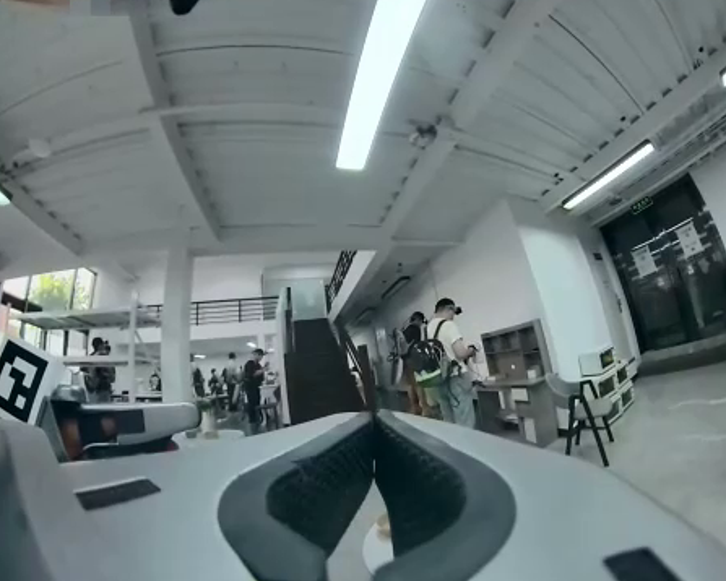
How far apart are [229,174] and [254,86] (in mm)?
926

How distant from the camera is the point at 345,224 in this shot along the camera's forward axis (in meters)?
3.148

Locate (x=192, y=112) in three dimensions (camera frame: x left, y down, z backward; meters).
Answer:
(1.265, -1.302, -1.372)

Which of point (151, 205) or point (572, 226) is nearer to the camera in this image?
point (151, 205)

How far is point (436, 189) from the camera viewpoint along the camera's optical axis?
8.696 ft

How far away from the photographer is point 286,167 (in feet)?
6.885

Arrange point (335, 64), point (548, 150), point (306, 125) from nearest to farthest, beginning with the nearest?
point (335, 64) → point (306, 125) → point (548, 150)

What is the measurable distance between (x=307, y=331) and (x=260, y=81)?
5.110 metres

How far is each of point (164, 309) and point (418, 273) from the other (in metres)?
4.308

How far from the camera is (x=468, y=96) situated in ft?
4.750

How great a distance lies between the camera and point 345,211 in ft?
9.474

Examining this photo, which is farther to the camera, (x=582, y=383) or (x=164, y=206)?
(x=164, y=206)

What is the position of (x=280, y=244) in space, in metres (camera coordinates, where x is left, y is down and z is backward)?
(1.006, -0.560, -2.880)

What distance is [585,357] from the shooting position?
2163 mm

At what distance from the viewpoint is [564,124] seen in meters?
1.717

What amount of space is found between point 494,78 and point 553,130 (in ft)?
3.925

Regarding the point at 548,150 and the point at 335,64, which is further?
the point at 548,150

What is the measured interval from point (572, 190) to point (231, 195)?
413.5 cm

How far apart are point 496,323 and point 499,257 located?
89.6cm

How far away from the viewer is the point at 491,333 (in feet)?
9.902

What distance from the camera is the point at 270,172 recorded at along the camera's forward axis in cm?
212.7

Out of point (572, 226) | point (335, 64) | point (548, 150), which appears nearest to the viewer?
point (335, 64)

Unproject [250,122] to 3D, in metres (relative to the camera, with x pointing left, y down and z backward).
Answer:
(0.870, -1.288, -1.588)
